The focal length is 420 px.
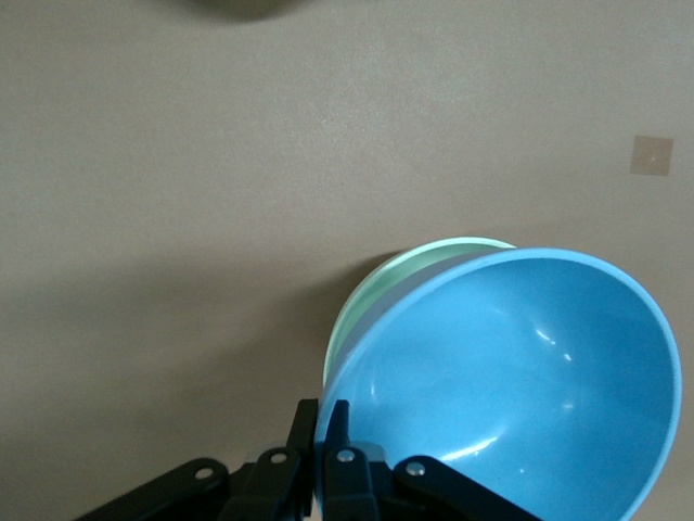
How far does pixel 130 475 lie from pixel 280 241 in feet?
0.52

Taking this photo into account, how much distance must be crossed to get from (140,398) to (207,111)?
0.526ft

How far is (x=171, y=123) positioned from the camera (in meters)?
0.21

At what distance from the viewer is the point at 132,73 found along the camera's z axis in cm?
20.6

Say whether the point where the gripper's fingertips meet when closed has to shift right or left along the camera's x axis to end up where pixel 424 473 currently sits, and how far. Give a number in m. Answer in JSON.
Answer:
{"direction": "right", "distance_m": 0.029}

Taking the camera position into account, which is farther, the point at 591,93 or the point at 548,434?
the point at 591,93

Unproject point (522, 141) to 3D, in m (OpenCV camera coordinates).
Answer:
(0.102, -0.074, 0.249)

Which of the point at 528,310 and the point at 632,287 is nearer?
the point at 632,287

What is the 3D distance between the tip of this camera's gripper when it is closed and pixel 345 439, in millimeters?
34

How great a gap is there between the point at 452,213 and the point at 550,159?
70 mm

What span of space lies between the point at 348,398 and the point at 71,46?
209mm

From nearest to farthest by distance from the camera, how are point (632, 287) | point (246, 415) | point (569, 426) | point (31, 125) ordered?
point (632, 287), point (569, 426), point (31, 125), point (246, 415)

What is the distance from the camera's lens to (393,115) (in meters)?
0.23

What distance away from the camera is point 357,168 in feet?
0.77

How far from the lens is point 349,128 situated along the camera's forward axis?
0.754 ft

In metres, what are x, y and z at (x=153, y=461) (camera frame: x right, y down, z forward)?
(-0.113, 0.113, 0.239)

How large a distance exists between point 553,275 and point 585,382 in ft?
0.16

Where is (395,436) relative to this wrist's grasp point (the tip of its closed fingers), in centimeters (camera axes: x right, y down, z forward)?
(2.9, 0.8, 0.7)

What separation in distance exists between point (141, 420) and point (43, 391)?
5.2 cm

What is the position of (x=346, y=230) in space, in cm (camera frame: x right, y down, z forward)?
(-0.2, -2.0, 23.8)

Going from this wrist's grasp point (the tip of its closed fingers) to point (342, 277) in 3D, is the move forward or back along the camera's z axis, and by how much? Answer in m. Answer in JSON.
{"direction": "forward", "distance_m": 0.078}

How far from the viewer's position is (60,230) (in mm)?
211

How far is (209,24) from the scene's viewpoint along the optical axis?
0.686 ft

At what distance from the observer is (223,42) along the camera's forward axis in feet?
0.69

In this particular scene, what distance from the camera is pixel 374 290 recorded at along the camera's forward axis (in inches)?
8.42

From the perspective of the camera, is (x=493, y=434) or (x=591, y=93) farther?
(x=591, y=93)

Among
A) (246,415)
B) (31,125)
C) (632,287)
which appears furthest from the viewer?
(246,415)
